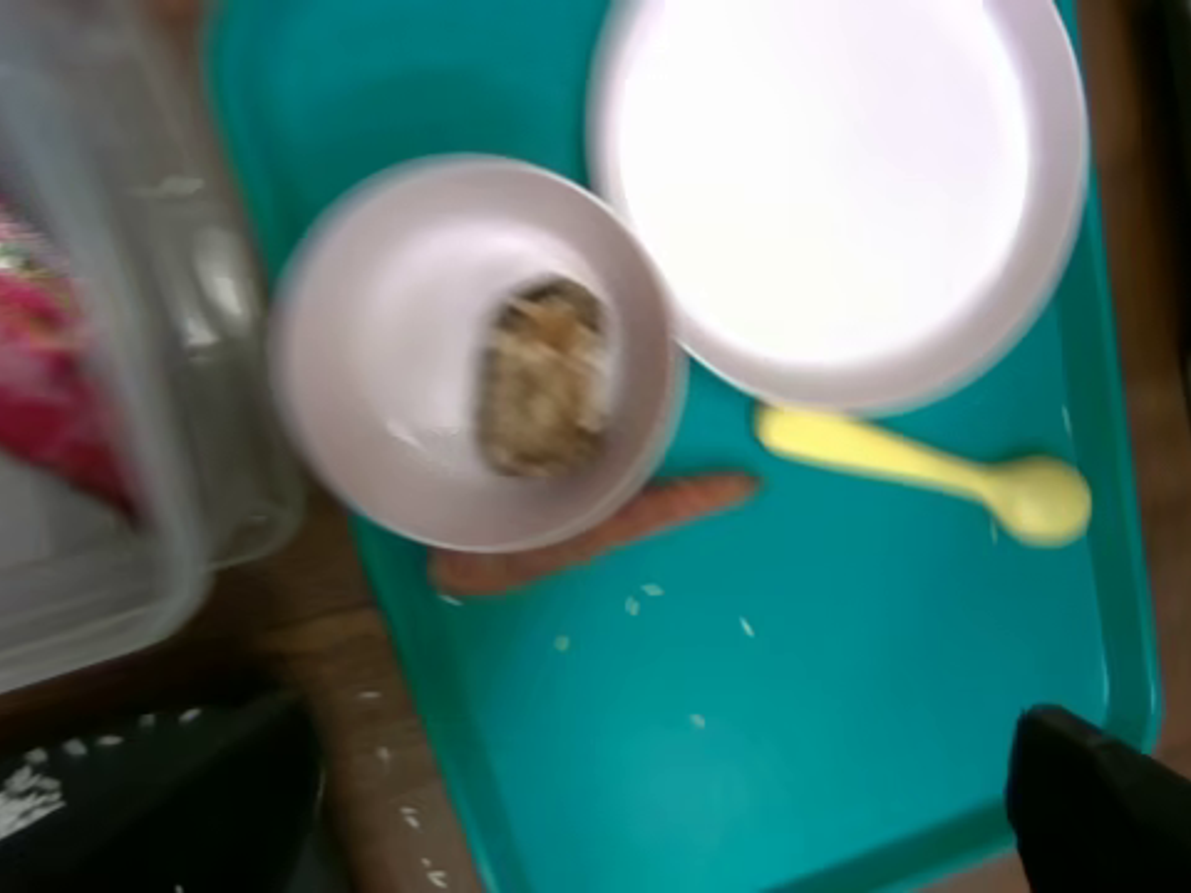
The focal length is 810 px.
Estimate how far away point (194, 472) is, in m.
0.266
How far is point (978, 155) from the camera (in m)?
0.314
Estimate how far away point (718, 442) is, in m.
0.313
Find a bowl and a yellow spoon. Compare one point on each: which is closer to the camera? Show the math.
Bowl: pixel (457, 231), depth ≈ 25.9 cm
Yellow spoon: pixel (1030, 492), depth ≈ 33.5 cm
Compare the depths: 25.9 < 33.5
Answer: bowl
